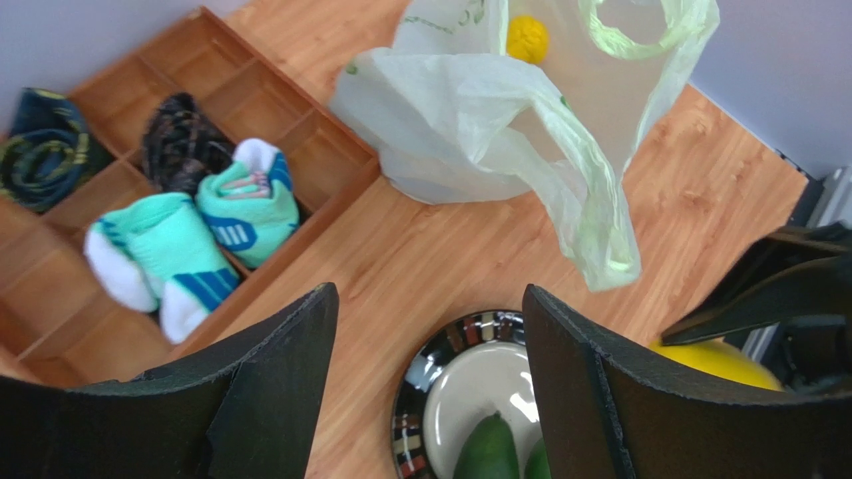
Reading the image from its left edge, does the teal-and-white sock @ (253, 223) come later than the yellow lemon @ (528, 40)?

no

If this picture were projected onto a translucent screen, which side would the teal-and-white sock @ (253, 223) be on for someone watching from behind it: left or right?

right

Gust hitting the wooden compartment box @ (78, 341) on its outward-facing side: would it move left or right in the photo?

right

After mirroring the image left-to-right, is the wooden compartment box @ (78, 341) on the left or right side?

right

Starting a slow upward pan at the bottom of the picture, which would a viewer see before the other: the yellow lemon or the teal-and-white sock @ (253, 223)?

the teal-and-white sock

